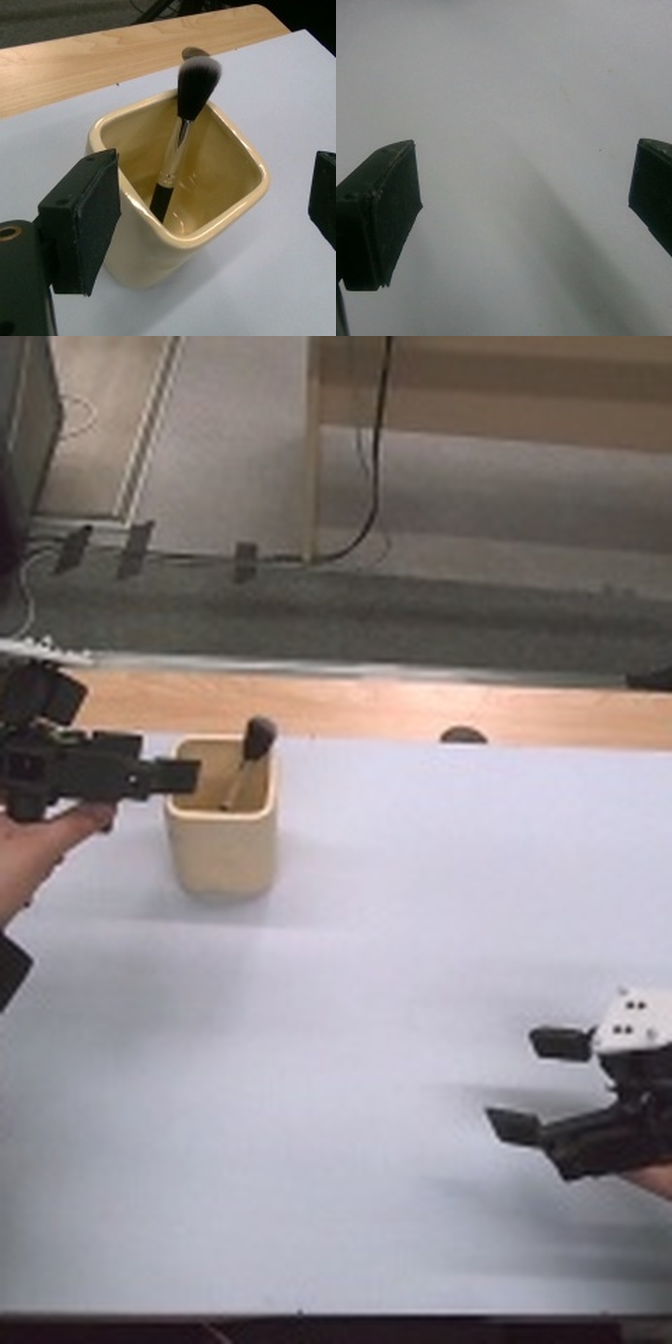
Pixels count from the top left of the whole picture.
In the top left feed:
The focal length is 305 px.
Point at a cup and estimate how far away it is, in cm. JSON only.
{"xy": [168, 237], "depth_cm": 13.6}
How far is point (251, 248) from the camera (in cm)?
27.9
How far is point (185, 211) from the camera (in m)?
0.257
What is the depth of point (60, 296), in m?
0.209
